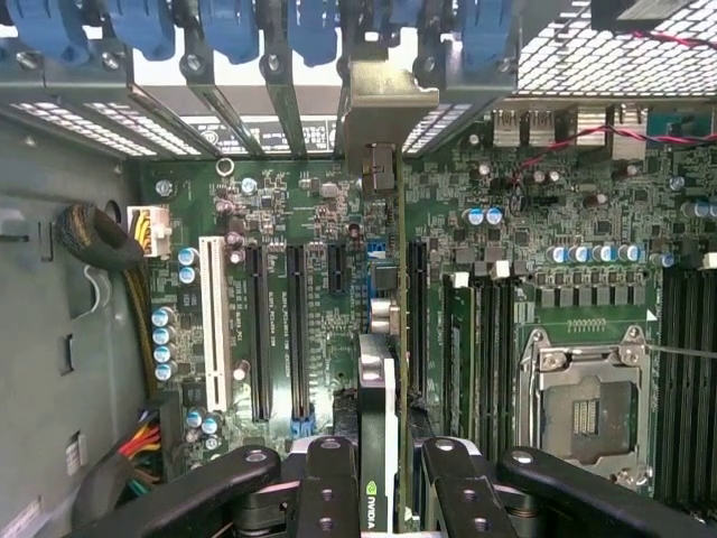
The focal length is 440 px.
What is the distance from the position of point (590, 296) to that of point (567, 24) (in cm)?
15.4

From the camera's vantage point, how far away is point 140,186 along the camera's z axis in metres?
0.219

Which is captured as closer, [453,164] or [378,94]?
[378,94]

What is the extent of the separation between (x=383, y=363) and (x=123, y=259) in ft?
0.354

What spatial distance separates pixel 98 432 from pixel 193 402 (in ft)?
0.161

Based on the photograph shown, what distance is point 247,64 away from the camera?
113 millimetres

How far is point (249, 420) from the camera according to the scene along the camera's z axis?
0.231 m

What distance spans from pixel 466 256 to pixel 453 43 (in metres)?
0.128

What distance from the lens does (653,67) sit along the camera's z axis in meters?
0.160

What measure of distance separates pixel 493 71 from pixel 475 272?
0.112 meters

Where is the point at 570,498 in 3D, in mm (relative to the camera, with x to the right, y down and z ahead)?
(42, 44, 86)

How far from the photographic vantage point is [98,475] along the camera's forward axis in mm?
169

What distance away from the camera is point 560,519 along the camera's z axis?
0.296 feet

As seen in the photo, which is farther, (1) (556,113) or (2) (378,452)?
(1) (556,113)

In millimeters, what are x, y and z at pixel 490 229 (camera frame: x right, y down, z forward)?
(70, -24, 232)

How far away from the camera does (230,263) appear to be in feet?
0.732

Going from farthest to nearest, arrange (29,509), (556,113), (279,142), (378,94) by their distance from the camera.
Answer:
1. (556,113)
2. (279,142)
3. (29,509)
4. (378,94)

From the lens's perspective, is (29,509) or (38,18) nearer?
(38,18)

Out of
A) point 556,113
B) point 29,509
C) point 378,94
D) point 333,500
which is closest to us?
point 333,500

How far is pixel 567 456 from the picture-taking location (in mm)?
243

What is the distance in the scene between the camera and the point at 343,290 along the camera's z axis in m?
0.222

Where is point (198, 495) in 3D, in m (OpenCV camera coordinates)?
(-0.030, 0.042, 0.083)

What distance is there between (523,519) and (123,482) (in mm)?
156
